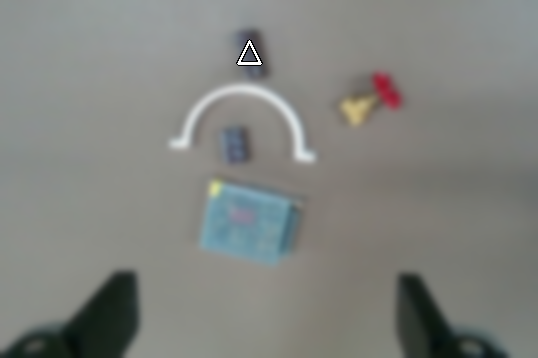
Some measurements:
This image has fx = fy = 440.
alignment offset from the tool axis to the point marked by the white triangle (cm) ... left by 4.8 / up by 12.8
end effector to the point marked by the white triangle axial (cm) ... 41.4
